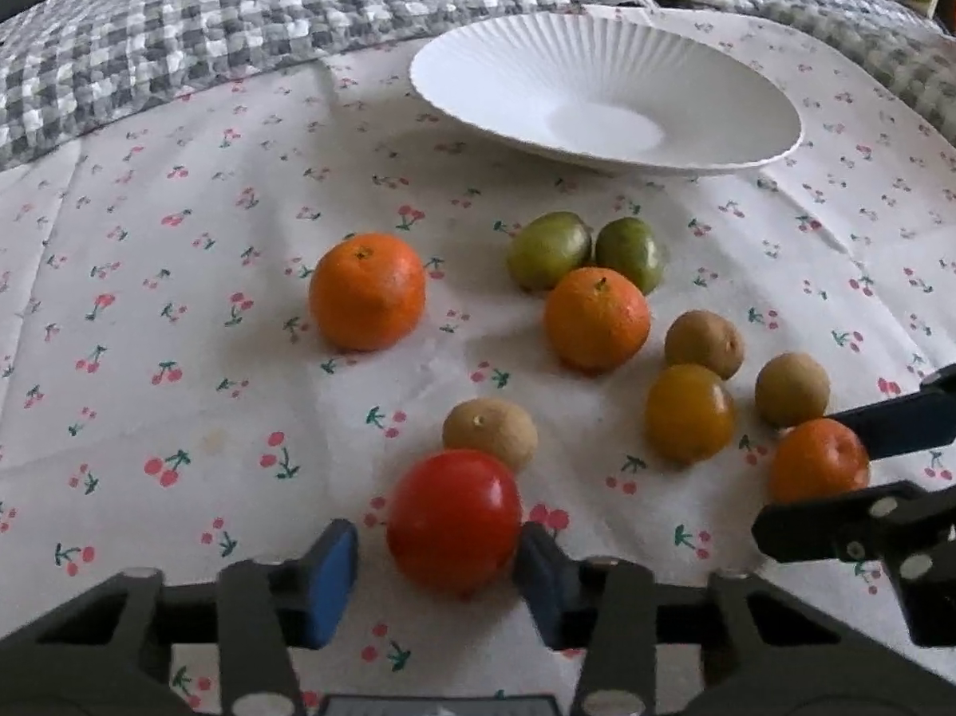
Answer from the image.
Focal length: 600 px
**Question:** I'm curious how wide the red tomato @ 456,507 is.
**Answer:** 1.3 inches

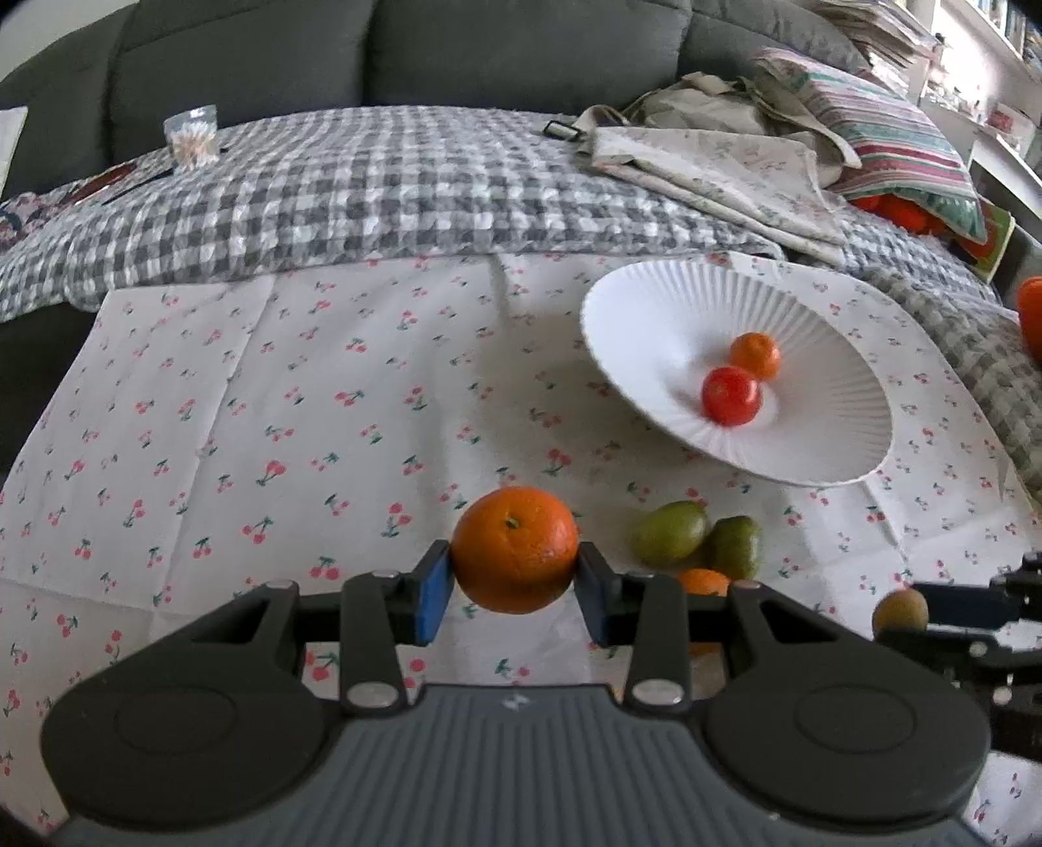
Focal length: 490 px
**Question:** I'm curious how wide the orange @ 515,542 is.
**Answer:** 1.4 inches

